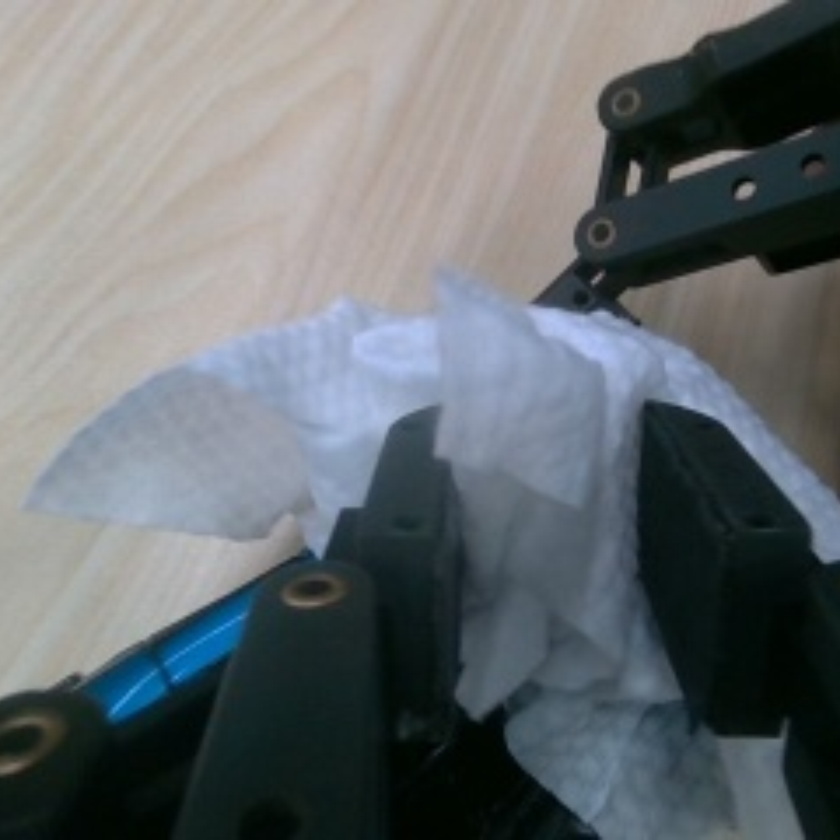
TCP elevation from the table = 3.9cm.
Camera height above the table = 14.2cm.
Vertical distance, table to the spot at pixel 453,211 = 0.0cm.
